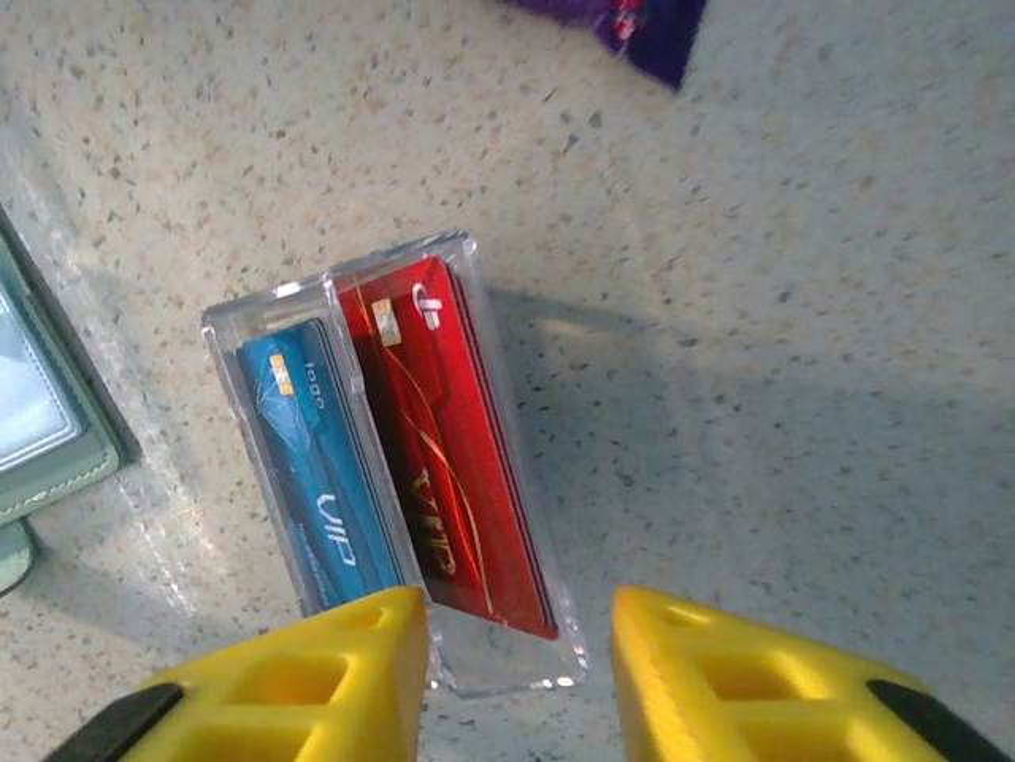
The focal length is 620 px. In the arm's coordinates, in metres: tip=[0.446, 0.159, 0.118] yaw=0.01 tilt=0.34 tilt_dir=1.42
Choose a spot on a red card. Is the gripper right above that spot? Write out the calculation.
Red card: at (452, 461)
Where the gripper would land: (506, 522)
Error right in the image ≈ -0.012 m
Error up in the image ≈ 0.011 m
Image right, in the arm's axes = (cos(yaw), sin(yaw)) = (cos(0.01), sin(0.01)) = (1.000, 0.010)
Image up, in the arm's axes = (-sin(yaw), cos(yaw)) = (-0.010, 1.000)
Move = error right × image right + error up × image up = -0.012 × (1.000, 0.010) + 0.011 × (-0.010, 1.000) = (-0.012, 0.011) m
Target = tip + move = (0.446, 0.159) + (-0.012, 0.011) = (0.434, 0.170) m
Distance to move = √((-0.012)² + 0.011²) = 0.016 m
Lined up (within 0.02 m)? 0.016 < 0.02, so yes
